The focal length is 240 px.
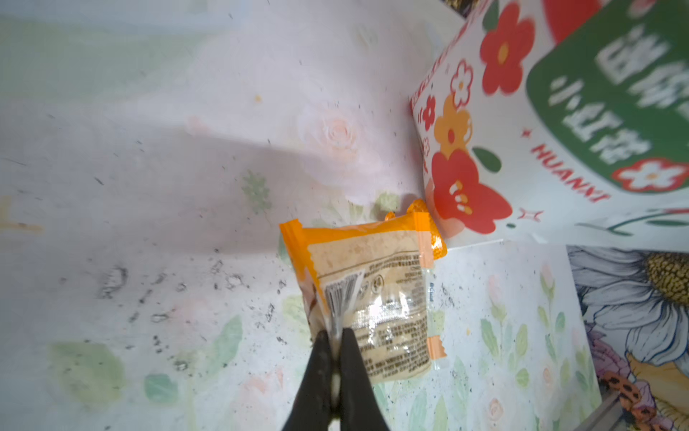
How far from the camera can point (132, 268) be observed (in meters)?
0.154

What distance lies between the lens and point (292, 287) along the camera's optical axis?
0.203 metres

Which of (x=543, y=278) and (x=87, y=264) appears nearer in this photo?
(x=87, y=264)

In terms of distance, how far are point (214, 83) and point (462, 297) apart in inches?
13.92

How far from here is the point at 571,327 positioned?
45.3 centimetres

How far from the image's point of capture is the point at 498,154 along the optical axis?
174mm

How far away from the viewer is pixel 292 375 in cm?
18.9

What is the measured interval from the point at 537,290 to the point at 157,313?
1.761ft

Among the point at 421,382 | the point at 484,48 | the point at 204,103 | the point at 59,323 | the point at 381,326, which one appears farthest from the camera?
the point at 421,382

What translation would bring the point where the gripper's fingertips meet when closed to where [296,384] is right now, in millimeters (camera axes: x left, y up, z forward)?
(30, -79, 96)

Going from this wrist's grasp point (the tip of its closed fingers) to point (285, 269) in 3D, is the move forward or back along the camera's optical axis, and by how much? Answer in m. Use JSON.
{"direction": "forward", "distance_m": 0.110}

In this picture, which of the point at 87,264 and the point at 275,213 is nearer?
the point at 87,264

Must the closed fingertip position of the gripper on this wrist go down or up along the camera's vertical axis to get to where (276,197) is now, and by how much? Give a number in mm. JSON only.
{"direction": "up", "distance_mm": 60}

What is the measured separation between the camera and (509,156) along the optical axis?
0.546 feet

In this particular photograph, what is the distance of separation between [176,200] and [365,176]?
17.8 cm

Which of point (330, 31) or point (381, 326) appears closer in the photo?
point (381, 326)

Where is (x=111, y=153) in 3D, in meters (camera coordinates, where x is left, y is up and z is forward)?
(0.149, 0.033, 0.161)

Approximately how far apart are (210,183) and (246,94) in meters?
0.086

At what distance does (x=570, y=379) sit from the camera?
16.17 inches

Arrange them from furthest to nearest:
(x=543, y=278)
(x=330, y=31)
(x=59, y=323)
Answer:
(x=543, y=278)
(x=330, y=31)
(x=59, y=323)

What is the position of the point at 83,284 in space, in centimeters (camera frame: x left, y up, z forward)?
(14.8, -4.2, 14.1)

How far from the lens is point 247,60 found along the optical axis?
0.227m

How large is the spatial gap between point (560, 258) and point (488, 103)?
20.02 inches

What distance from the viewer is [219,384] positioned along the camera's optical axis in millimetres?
164

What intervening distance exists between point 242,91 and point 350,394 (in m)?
0.228

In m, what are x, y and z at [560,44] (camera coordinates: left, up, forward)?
(-0.111, 0.075, 0.119)

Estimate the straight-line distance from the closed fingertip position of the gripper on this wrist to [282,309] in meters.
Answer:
0.113
